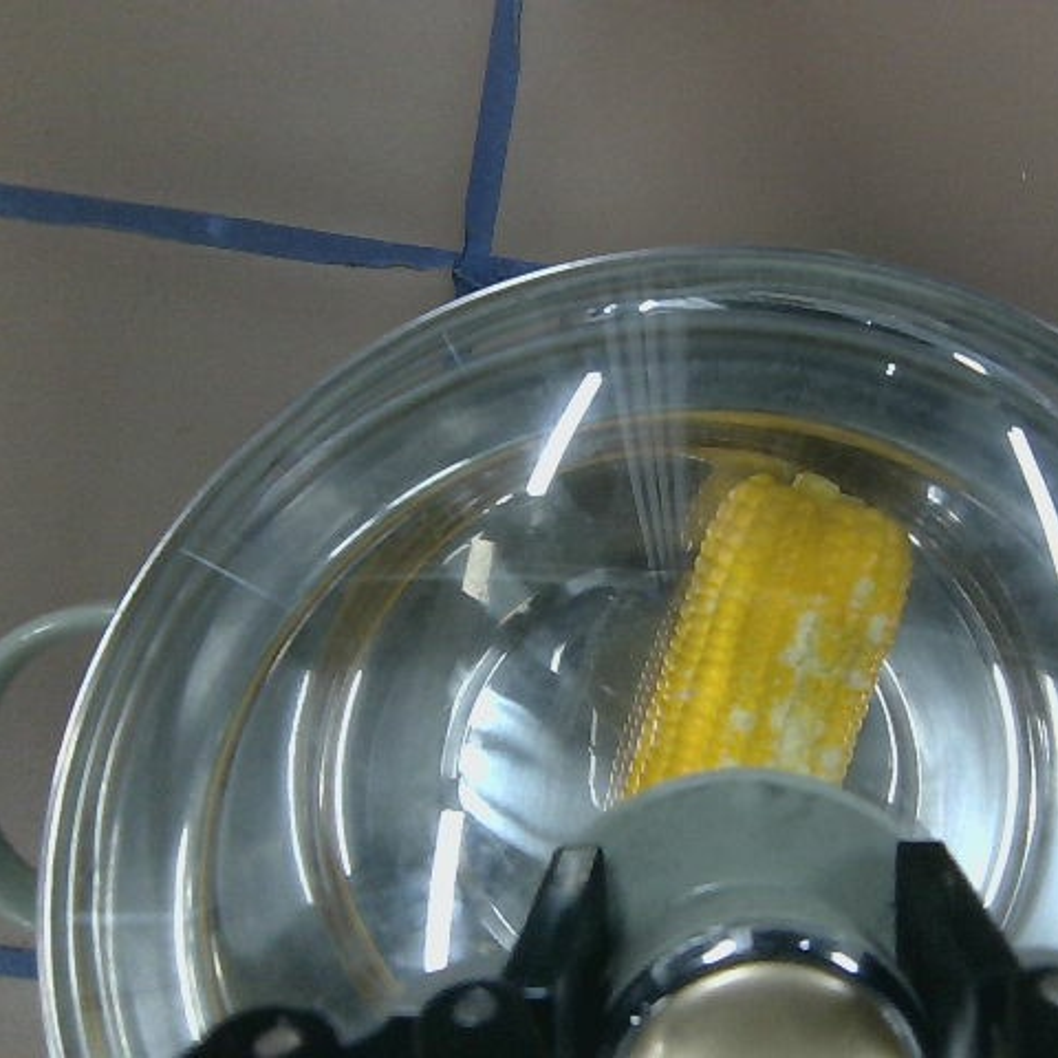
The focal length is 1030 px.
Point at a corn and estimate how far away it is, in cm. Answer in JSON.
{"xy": [774, 640], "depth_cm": 23.4}
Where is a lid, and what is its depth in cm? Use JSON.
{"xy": [292, 664], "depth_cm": 20.5}
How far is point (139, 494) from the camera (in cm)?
31.5
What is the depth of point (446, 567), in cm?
24.5
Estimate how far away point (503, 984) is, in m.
0.113
